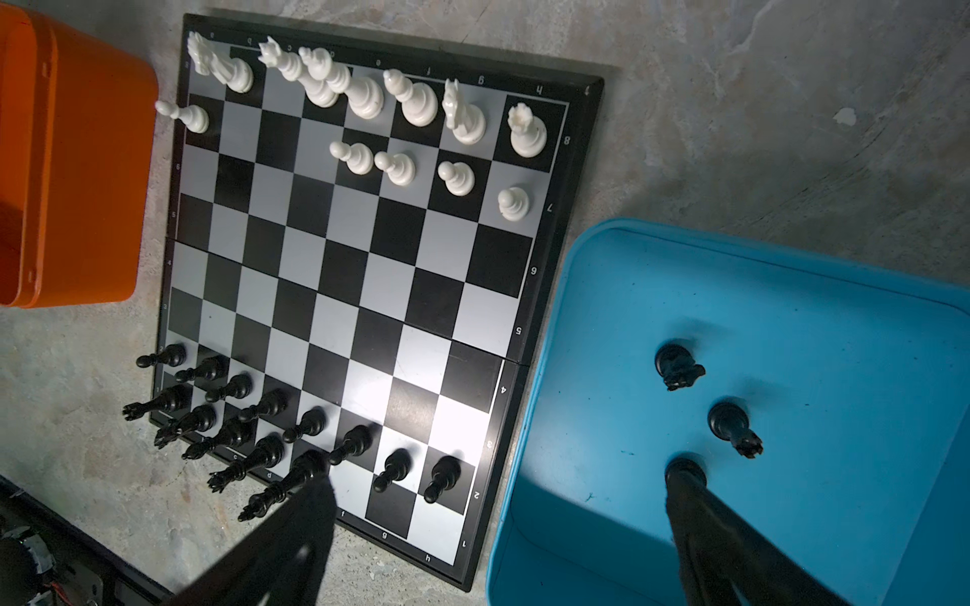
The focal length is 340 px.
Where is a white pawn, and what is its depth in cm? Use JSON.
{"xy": [416, 95], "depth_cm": 17.5}
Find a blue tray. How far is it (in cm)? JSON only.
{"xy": [833, 344], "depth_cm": 16.2}
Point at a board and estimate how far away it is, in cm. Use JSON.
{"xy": [365, 291], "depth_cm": 20.9}
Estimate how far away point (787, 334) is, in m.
0.166
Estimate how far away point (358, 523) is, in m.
0.225
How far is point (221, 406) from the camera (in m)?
0.249
